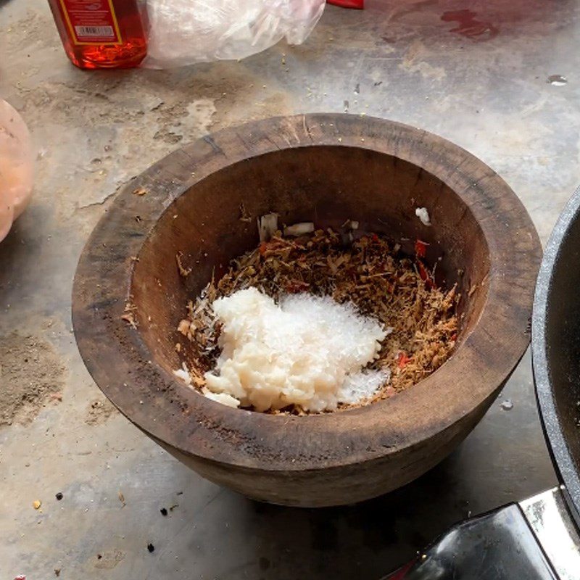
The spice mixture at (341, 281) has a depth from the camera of 60.6 cm.
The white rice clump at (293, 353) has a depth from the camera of 55.1 cm.
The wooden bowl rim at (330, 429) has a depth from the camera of 47.3 cm.
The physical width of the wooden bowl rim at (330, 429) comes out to 20.7 cm.
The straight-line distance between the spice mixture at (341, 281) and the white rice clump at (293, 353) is 7.1 cm.
